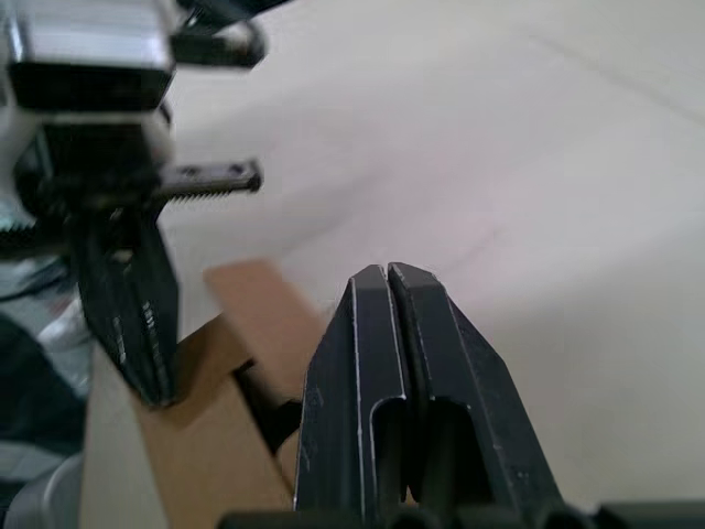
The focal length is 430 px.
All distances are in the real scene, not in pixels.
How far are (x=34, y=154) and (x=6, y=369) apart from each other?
2.788 feet

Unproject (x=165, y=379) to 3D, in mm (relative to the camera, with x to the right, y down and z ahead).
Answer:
(-58, 36, 132)

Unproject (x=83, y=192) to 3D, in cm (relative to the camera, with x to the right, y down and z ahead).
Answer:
(-8.8, -2.3, 13.9)

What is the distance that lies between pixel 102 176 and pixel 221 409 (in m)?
0.085

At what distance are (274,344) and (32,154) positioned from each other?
0.331ft

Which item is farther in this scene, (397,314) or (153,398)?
(153,398)

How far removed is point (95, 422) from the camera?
9.34 inches

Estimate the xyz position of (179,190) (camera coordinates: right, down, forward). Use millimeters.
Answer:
(-65, -27, 161)

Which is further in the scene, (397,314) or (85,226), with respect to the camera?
(85,226)

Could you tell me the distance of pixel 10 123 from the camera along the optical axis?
12.9 centimetres

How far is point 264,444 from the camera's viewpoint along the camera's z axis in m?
0.114

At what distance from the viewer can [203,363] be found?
138 mm

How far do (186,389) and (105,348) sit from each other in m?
0.029

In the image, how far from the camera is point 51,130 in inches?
5.22

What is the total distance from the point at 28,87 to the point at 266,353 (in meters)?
0.095

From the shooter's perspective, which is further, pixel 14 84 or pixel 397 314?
pixel 14 84

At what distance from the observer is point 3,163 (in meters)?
0.143

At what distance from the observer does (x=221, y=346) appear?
5.46 inches

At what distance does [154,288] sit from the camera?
14.4cm

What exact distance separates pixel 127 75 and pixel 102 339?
0.080 metres

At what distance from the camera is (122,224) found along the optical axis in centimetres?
15.1
